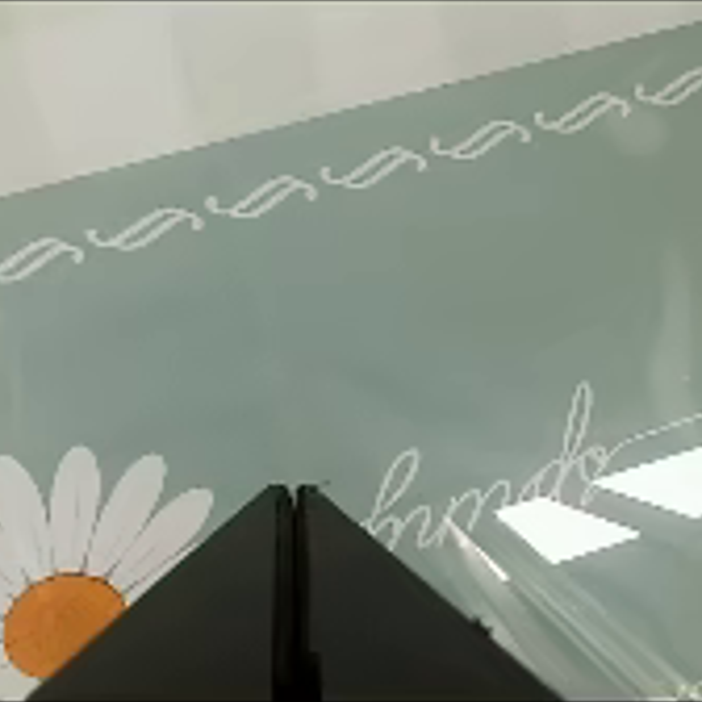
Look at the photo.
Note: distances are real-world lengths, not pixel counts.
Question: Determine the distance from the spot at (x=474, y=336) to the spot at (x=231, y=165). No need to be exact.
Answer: 4 inches

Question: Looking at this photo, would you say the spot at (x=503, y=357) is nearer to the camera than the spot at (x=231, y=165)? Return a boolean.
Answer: false

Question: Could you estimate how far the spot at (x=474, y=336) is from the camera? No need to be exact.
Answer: 13 inches

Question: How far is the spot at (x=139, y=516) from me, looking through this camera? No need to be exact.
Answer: 12 inches

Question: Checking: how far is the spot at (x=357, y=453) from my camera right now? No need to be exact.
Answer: 13 inches

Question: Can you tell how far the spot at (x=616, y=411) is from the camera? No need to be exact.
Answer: 14 inches

